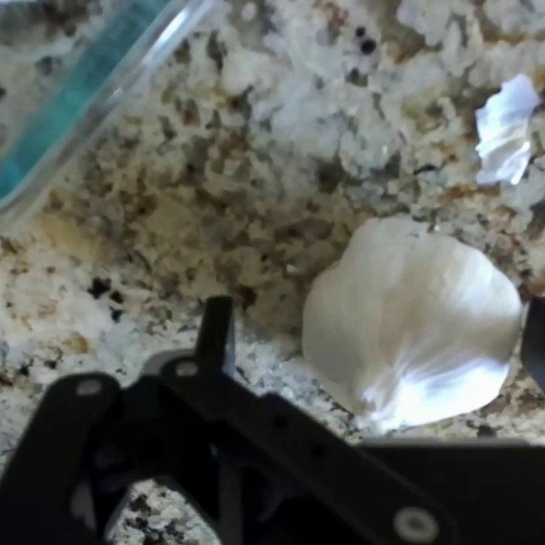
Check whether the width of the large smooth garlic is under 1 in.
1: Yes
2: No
2

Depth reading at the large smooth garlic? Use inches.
5 in.

